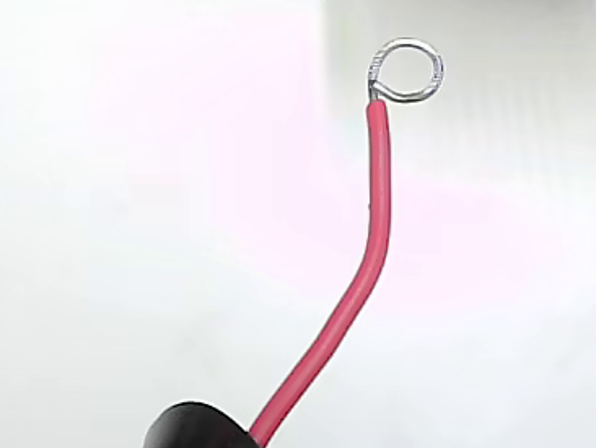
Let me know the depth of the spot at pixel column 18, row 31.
Roughly 34.3 centimetres.
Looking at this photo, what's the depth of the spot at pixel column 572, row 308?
Roughly 30.0 centimetres.
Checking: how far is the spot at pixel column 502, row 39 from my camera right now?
Roughly 34.0 centimetres.
